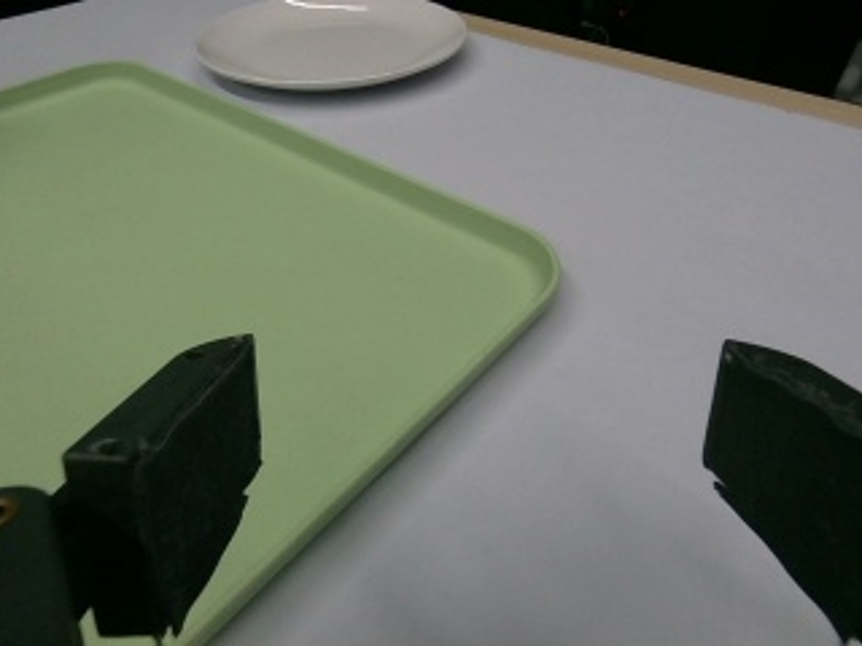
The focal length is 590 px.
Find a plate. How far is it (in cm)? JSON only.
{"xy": [284, 44], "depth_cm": 45.2}
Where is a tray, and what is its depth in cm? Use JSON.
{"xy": [106, 222], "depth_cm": 28.8}
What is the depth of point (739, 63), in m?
1.278
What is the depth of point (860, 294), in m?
0.248
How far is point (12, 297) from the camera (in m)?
0.251
